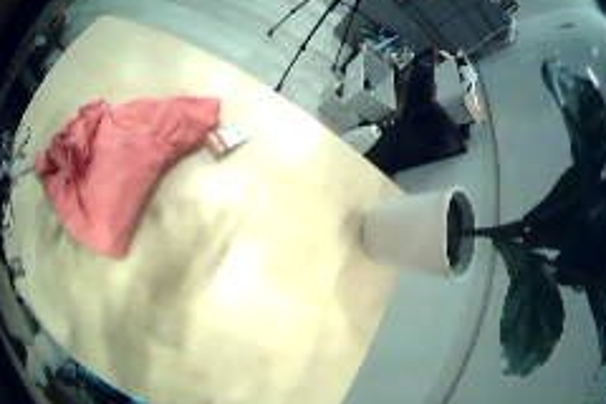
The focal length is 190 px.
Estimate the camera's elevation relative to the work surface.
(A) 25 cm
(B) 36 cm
(B) 36 cm
